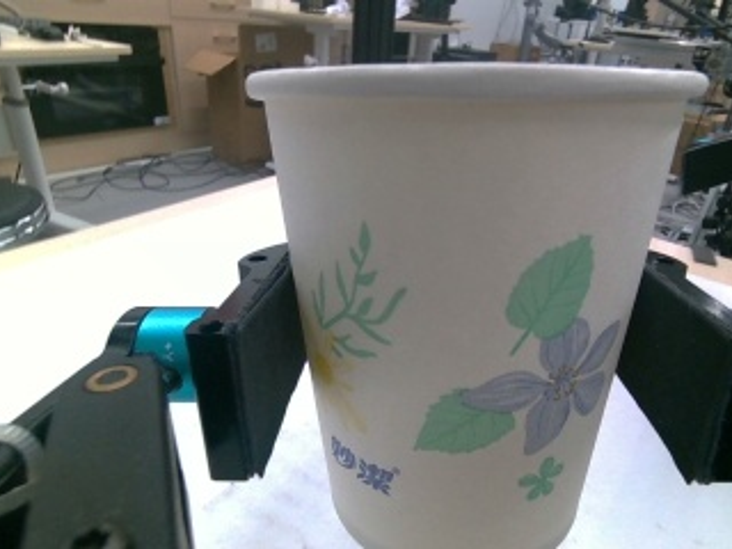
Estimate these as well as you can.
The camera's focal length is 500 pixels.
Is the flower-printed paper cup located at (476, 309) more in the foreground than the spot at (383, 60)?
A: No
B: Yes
B: Yes
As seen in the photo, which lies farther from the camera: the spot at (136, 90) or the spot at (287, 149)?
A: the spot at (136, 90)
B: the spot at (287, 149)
A: the spot at (136, 90)
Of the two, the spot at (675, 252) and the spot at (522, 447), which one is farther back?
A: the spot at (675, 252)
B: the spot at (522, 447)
A: the spot at (675, 252)
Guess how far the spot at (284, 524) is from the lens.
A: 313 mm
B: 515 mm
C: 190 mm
C: 190 mm
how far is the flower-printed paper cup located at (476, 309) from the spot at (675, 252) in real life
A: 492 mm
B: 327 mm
A: 492 mm
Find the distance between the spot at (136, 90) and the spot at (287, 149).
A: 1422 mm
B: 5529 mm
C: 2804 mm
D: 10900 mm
C: 2804 mm
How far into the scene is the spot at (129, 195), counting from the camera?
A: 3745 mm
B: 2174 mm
B: 2174 mm
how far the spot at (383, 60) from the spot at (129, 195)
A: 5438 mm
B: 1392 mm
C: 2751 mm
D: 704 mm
B: 1392 mm
